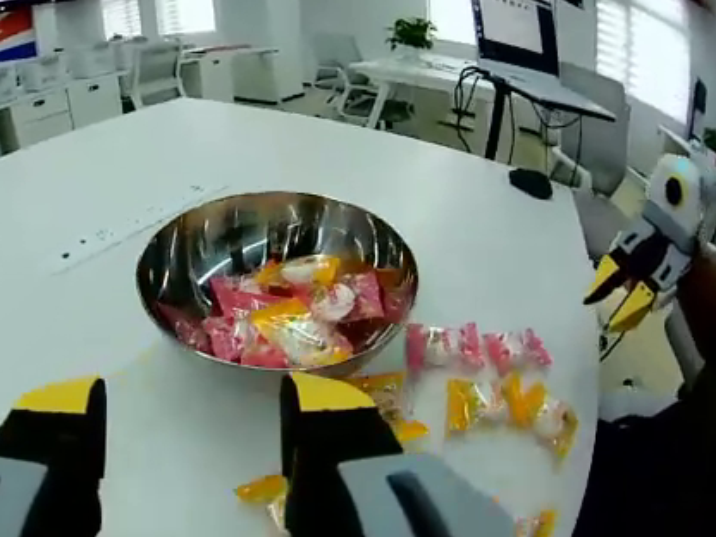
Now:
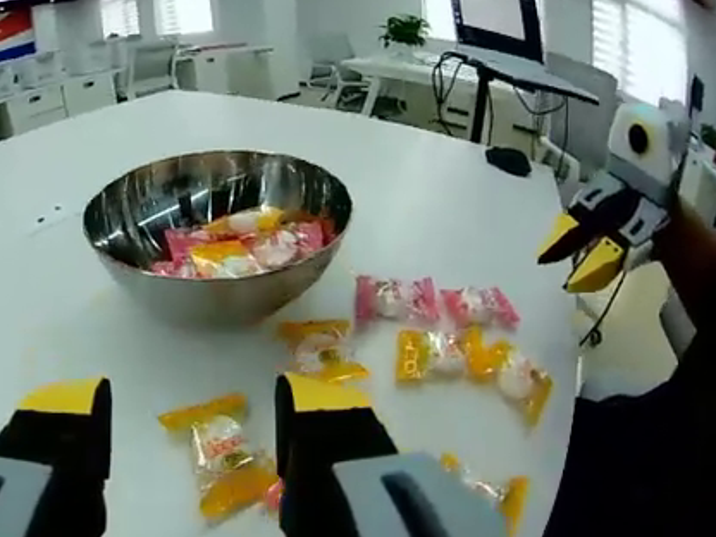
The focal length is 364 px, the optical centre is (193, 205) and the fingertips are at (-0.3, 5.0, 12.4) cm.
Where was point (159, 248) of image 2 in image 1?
[209, 303]
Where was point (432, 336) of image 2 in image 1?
[479, 385]
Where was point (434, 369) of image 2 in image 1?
[482, 419]
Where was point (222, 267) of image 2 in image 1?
[282, 328]
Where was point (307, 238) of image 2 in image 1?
[365, 293]
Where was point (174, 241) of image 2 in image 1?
[223, 292]
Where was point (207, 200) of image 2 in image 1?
[261, 252]
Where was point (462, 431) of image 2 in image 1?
[502, 475]
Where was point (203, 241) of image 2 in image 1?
[258, 297]
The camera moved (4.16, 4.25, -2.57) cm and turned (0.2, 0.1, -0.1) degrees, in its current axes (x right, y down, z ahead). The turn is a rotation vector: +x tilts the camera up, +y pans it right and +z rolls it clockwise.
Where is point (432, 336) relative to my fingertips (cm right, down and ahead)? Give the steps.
Same point in image 1: (479, 385)
Lens distortion: too large to triangulate
Depth ≈ 20.6 cm
Right of the camera ≈ 17.0 cm
Down from the camera ≈ 9.3 cm
Offset = (right, down, depth) - fingertips = (17.0, 9.3, 20.6) - (-0.3, 5.0, 12.4) = (17.3, 4.3, 8.2) cm
Between the fingers? no
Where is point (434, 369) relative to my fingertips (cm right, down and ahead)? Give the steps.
Same point in image 1: (482, 419)
Lens distortion: too large to triangulate
Depth ≈ 18.7 cm
Right of the camera ≈ 16.2 cm
Down from the camera ≈ 11.0 cm
Offset = (right, down, depth) - fingertips = (16.2, 11.0, 18.7) - (-0.3, 5.0, 12.4) = (16.5, 6.0, 6.3) cm
Between the fingers? no
